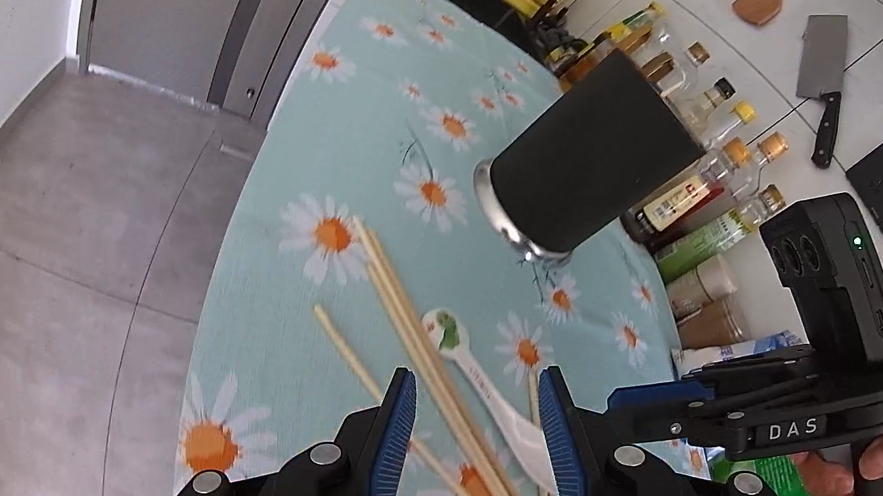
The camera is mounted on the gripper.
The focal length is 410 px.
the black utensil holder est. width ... 10 centimeters
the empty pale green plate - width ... no empty pale green plate in this image
